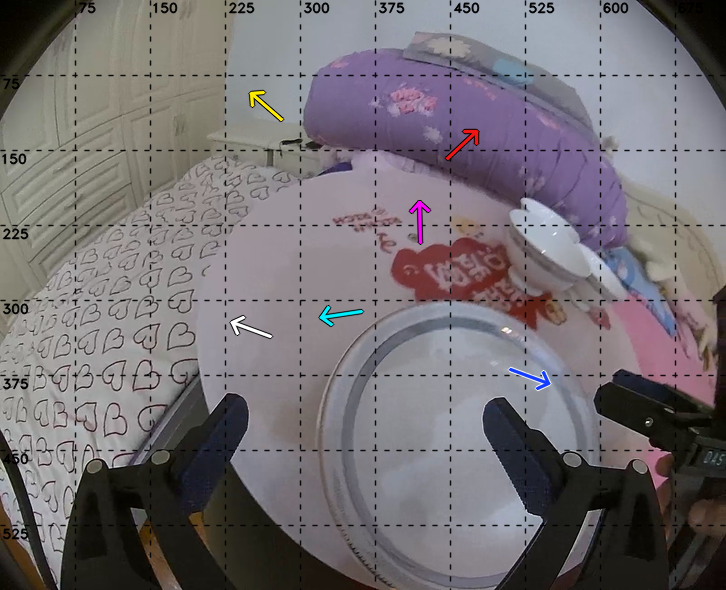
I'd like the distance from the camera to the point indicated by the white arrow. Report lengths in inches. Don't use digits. Nine inches
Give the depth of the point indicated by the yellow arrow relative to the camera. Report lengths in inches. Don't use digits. Forty-nine inches
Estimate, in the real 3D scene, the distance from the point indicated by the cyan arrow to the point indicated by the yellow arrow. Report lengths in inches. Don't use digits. Sixty-nine inches
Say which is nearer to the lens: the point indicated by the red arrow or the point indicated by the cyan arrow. The point indicated by the cyan arrow
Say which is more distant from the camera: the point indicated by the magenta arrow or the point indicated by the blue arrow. The point indicated by the magenta arrow
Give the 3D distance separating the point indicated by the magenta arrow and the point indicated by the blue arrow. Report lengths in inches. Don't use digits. Twelve inches
